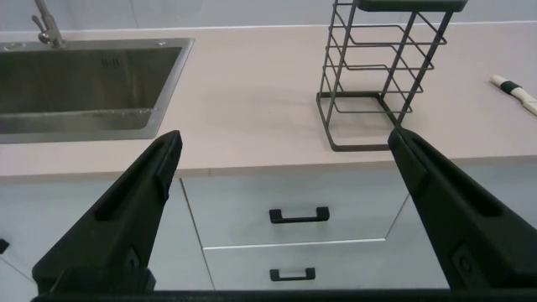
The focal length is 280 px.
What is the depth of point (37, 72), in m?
0.682
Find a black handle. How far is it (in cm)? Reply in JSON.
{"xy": [274, 213], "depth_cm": 44.4}
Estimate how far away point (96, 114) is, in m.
0.724
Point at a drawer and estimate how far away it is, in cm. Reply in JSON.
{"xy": [232, 201], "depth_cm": 41.4}
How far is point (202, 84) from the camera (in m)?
0.556
